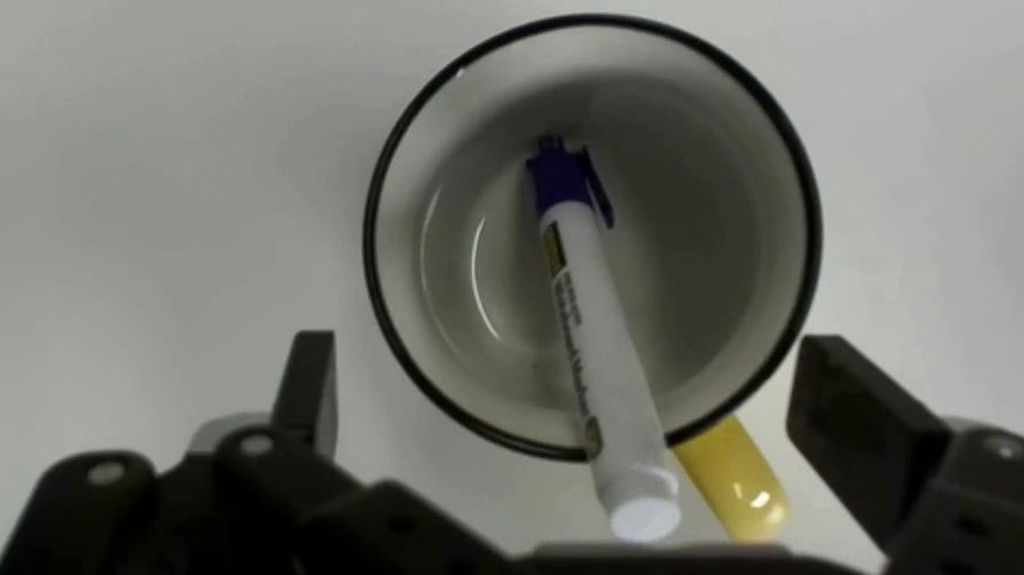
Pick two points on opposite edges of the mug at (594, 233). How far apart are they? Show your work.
Actual size ≈ 9.9 cm
Endpoints: (366, 281), (816, 188)
Size in pixels = √((816 - 366)² + (281 - 188)²) = 460 px
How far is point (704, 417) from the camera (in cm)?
17.7
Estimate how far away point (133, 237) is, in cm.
29.7
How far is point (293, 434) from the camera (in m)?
0.122
